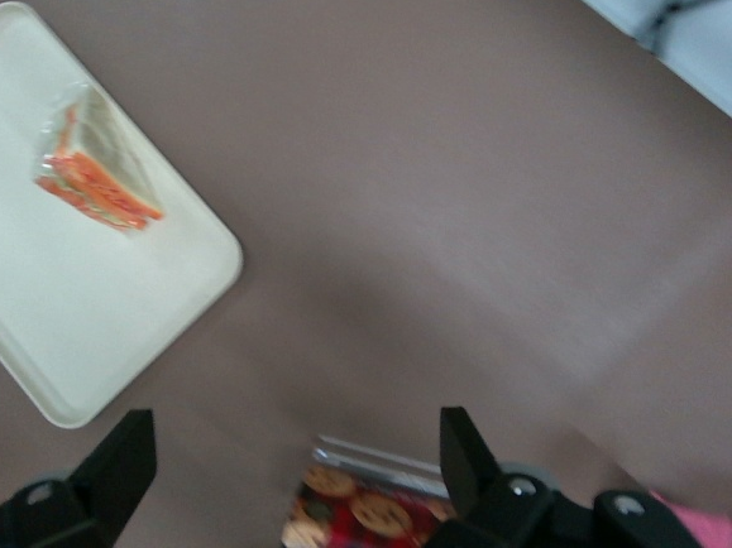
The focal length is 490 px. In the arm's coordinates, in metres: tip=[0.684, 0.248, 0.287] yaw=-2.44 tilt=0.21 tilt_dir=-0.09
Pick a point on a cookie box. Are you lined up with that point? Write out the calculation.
Cookie box: pixel (358, 512)
Spot straight below the gripper: (373, 310)
Gap right in the image ~ -0.010 m
Gap up in the image ~ -0.146 m
Image right, in the arm's axes = (cos(yaw), sin(yaw)) = (cos(-2.44), sin(-2.44)) = (-0.764, -0.645)
Image up, in the arm's axes = (-sin(yaw), cos(yaw)) = (0.645, -0.764)
Move = gap right * image right + gap up * image up = -0.010 * (-0.764, -0.645) + (-0.146) * (0.645, -0.764) = (-0.087, 0.118) m
Target = tip + move = (0.684, 0.248) + (-0.087, 0.118) = (0.597, 0.366) m
Distance to move = sqrt((-0.087)**2 + 0.118**2) = 0.147 m
Lined up (within 0.02 m)? 0.147 >= 0.02, so no
